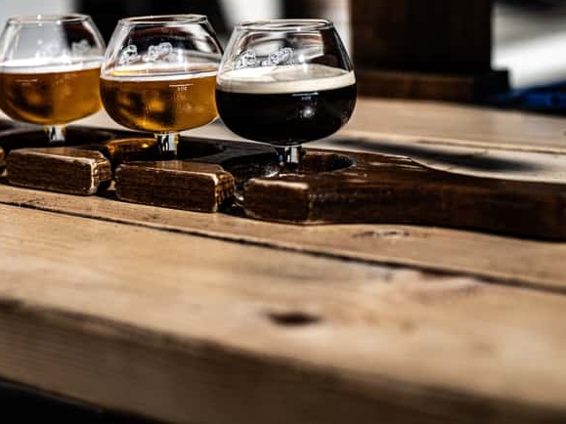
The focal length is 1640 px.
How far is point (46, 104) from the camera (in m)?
0.88
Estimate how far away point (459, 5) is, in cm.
117.4
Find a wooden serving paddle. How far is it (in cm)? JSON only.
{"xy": [242, 182], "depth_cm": 81.5}
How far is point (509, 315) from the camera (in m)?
0.65
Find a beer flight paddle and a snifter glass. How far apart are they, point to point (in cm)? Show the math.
Beer flight paddle: pixel (213, 173), depth ≈ 80.1 cm
Snifter glass: pixel (285, 85), depth ≈ 77.5 cm
Difference in the image plane ≈ 5.5 cm
Depth difference = 80.1 - 77.5 = 2.6 cm
Distance = √(difference in the image plane² + depth difference²) = √(5.5² + 2.6²) = 6.1 cm
